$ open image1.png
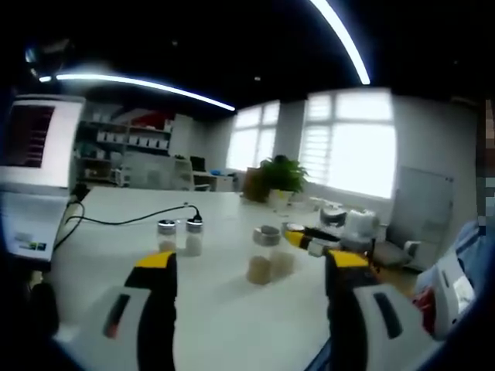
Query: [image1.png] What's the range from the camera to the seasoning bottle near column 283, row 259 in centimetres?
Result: 35
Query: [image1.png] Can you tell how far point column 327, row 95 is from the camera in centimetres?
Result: 241
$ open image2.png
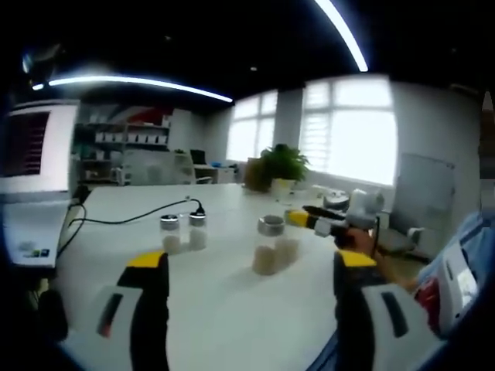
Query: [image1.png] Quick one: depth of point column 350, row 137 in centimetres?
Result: 215
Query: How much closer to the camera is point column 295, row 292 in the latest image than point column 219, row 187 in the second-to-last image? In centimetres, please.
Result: 307
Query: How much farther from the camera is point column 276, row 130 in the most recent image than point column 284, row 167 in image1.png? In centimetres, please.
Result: 212
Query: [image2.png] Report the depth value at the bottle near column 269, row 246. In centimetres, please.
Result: 30
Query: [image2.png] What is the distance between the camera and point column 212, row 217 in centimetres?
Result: 61
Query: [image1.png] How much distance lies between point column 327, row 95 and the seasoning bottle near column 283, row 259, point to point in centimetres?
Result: 304
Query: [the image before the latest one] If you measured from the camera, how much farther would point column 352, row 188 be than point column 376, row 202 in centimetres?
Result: 32
